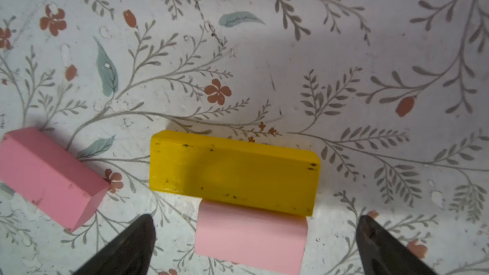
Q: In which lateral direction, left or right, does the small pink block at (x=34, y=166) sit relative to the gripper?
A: Left
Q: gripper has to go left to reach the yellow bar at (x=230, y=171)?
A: Yes
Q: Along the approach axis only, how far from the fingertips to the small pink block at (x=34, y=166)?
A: Approximately 3 cm
